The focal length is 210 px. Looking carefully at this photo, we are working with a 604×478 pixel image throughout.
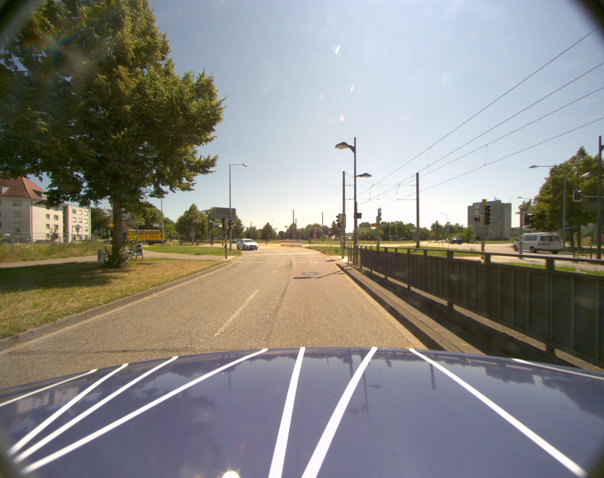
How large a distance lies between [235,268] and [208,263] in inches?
119

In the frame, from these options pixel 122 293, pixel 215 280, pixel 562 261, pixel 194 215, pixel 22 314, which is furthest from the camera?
pixel 194 215

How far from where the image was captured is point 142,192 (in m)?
13.0

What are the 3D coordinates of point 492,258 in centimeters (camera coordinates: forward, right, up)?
(1540, 1375, -122)

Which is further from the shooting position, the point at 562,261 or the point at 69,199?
the point at 562,261

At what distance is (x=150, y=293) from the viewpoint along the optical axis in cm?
619

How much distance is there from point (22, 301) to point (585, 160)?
46.6m

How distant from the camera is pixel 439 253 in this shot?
18.5 m

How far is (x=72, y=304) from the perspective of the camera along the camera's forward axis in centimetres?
507

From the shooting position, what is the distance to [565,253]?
2065 cm

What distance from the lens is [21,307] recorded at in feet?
16.0

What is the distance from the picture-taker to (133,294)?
5.94 meters

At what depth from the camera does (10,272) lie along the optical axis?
32.5ft

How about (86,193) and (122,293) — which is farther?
(86,193)

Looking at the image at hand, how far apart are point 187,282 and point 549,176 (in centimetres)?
5019

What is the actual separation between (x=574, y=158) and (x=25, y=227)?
11090cm

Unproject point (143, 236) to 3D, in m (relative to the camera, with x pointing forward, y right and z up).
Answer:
(48.29, -36.43, 1.08)

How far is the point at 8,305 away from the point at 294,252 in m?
17.5

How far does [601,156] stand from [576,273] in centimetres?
2953

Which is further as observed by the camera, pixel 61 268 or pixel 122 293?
pixel 61 268

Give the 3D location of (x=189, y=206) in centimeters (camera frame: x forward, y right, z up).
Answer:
(6309, -3393, 1037)

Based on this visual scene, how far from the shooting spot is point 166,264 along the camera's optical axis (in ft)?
43.5

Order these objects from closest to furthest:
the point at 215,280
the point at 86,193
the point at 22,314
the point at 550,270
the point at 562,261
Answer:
the point at 22,314 < the point at 215,280 < the point at 550,270 < the point at 86,193 < the point at 562,261
